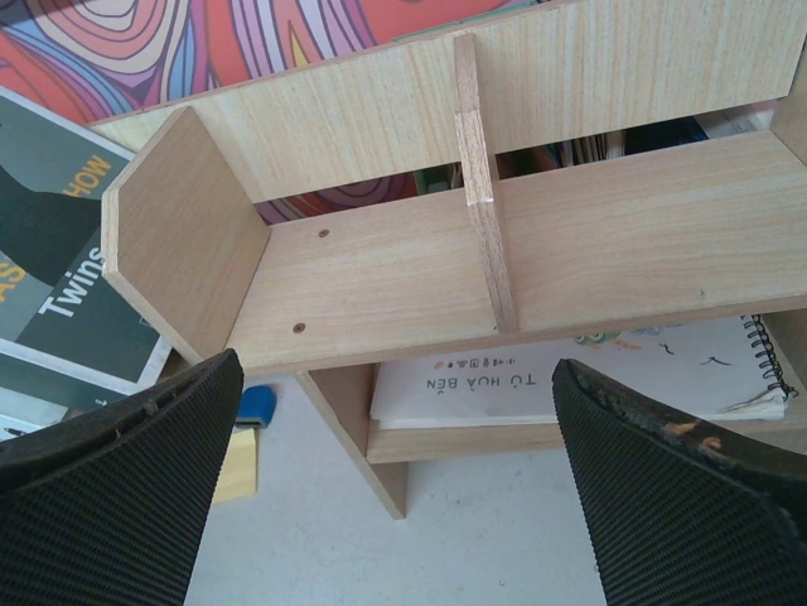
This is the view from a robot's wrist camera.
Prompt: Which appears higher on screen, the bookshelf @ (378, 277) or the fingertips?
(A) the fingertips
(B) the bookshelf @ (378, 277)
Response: B

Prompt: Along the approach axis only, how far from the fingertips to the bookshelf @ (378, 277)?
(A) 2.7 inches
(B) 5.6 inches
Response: B

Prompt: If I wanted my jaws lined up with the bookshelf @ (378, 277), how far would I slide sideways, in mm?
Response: Left: 15 millimeters

